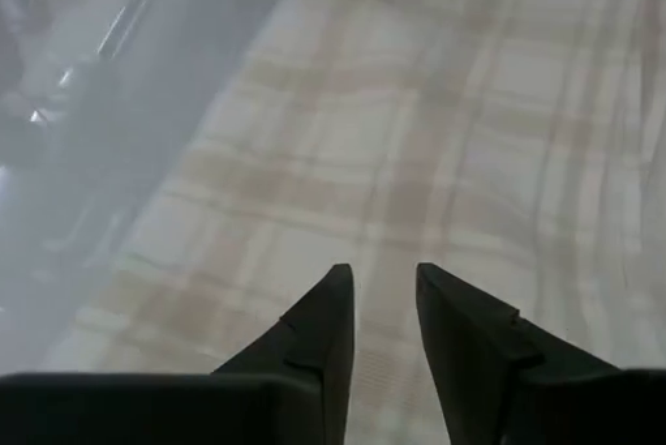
Tell me how much farther the gripper must advance to line up with the cloth located at (441, 125). (Unit: centimeters) Just the number.
Answer: 14.8
State whether the cloth located at (441, 125) appears left or right of the gripper.
Answer: right
Find how much the cloth located at (441, 125) is above or below the end effector axis, per the wrist camera. (Unit: centimeters) Just the number. Use signs: + is up.
Answer: 2.1
